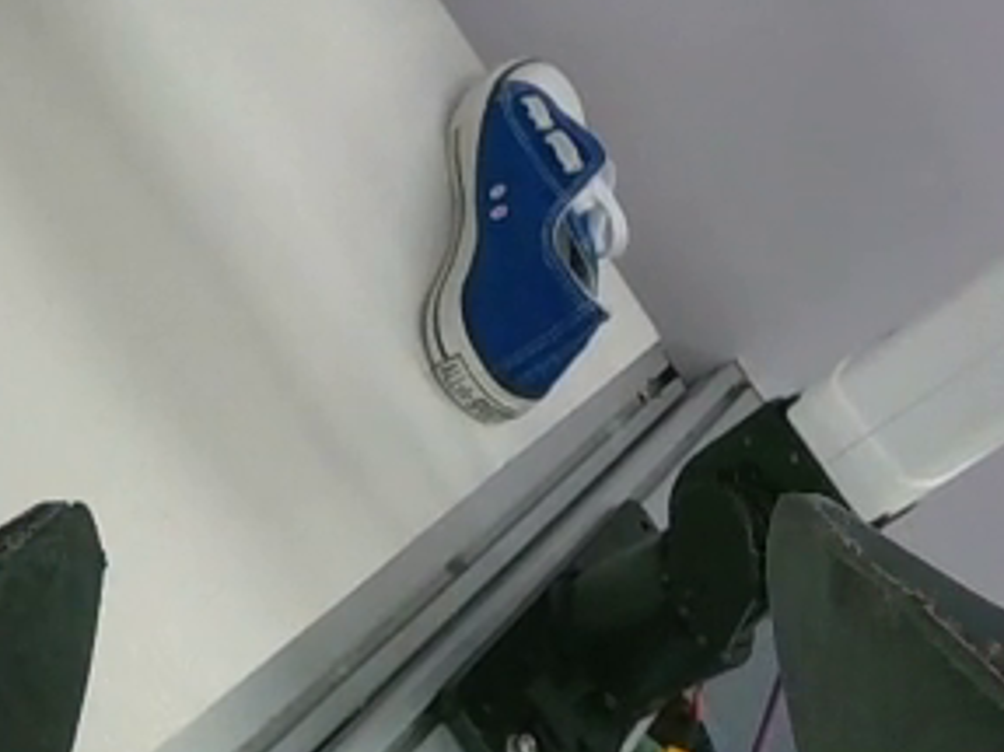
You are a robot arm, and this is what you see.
**The blue sneaker @ x=515, y=313 less wide than 100 mm?**
yes

**Need depth of the blue sneaker @ x=515, y=313 from the camera. I need it in millimetres. Roughly is fine. Just the number.**
593

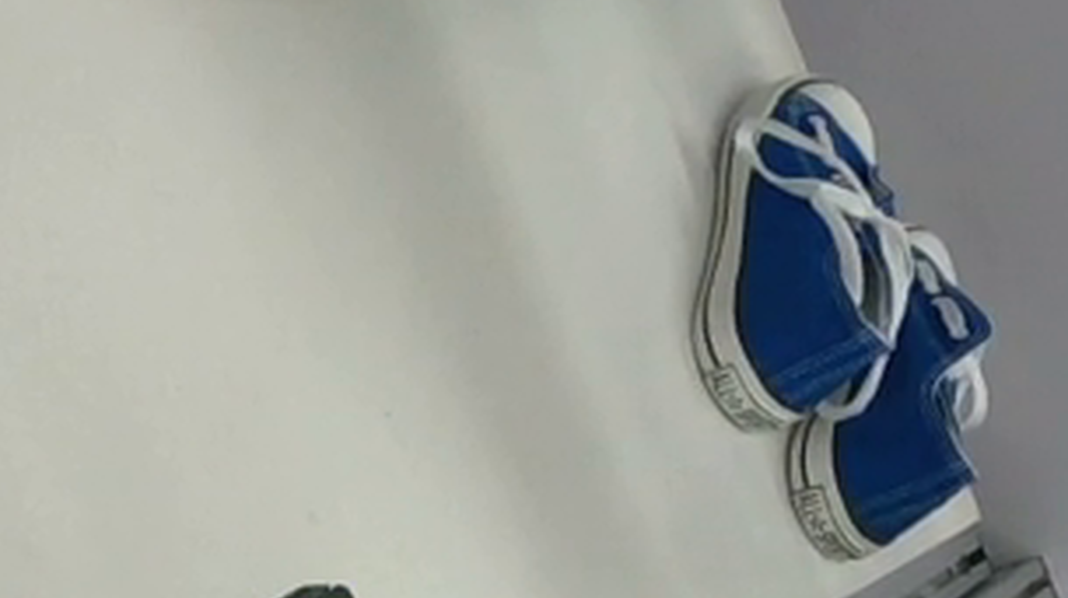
**Need depth of the blue sneaker @ x=807, y=285 from the camera. I need it in millimetres. Roughly is fine. Just the number.**
588

